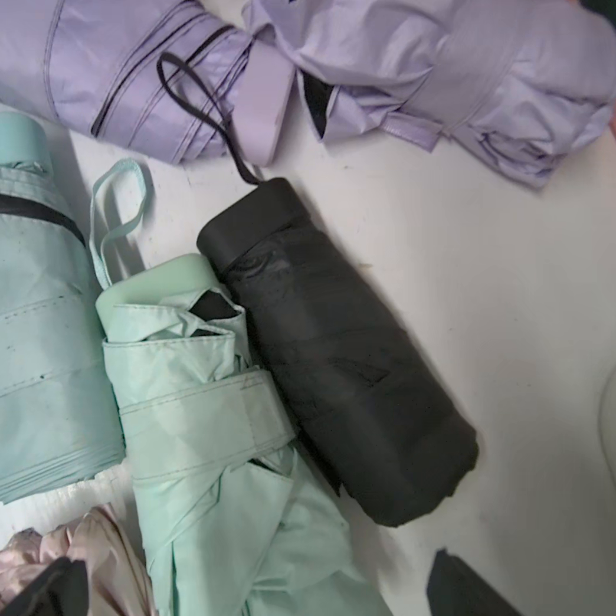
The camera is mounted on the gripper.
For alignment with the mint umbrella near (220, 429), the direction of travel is left.
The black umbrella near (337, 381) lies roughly 9.3 cm from the fingertips.
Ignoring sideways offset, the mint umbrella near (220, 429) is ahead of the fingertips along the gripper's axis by 6.3 cm.
